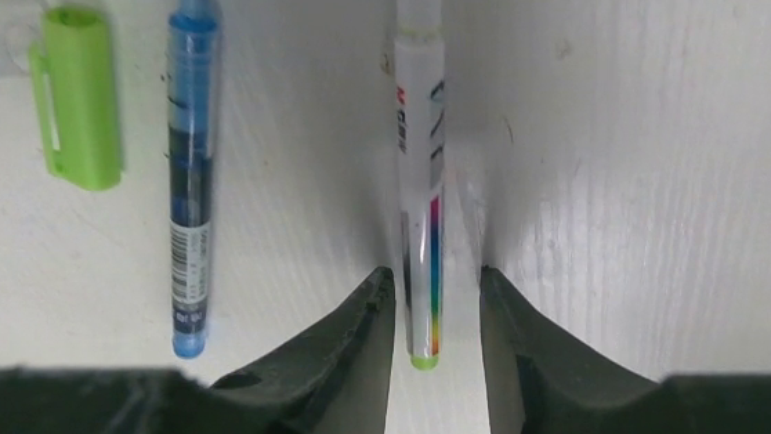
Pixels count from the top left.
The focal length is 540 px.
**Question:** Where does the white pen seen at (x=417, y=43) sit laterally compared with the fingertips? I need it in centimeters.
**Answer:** Left: 0.4cm.

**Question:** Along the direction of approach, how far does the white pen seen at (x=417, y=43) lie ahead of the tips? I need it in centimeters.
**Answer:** 1.2cm.

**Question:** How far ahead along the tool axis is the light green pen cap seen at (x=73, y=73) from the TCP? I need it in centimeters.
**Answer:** 1.1cm.

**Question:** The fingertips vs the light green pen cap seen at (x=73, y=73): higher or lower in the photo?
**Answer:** Lower.

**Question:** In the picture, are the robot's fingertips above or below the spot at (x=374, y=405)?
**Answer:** Above.

